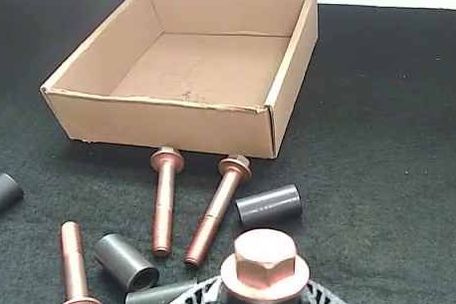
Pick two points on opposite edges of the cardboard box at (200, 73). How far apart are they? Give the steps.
Real size ≈ 18.0 cm
Edge pixels: (54, 72), (305, 74)
Size in the image = sqrt((305 - 54)^2 + (74 - 72)^2) = 251 px
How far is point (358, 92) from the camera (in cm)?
35.1
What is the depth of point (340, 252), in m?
0.25
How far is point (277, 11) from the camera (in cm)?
38.4
